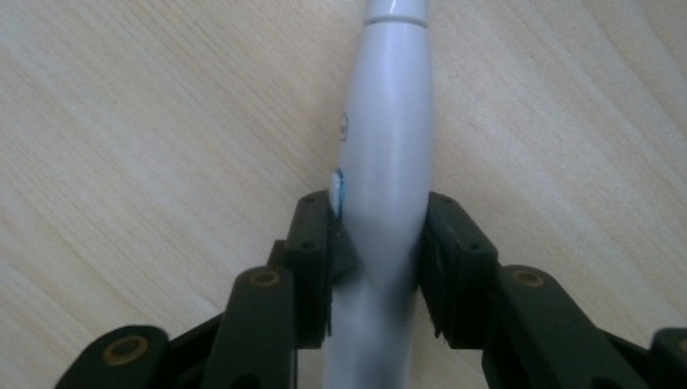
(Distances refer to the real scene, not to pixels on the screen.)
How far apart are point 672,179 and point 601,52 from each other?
4.4cm

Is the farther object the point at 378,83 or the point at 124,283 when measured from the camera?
the point at 124,283

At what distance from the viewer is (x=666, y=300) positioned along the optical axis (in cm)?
11.5

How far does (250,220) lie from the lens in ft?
0.39

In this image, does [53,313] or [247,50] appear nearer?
[247,50]

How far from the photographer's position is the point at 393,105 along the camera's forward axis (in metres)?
0.08

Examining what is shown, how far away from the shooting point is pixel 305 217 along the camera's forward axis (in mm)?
86

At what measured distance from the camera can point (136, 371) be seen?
0.05m

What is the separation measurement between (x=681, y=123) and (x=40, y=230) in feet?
0.69

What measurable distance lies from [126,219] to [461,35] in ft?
0.41

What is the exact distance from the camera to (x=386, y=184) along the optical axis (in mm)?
83

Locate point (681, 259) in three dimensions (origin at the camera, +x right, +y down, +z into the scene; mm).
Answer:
(105, 20, 112)

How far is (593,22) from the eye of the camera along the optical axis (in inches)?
3.99

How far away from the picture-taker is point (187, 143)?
117 millimetres

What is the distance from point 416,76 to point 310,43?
43mm

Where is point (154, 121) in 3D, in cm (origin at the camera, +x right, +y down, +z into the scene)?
(-6.1, -2.4, 11.6)

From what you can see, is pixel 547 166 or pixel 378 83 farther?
pixel 547 166

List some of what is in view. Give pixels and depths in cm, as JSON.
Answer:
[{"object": "white plastic electric-toothbrush handle", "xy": [386, 171], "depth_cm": 8.2}]
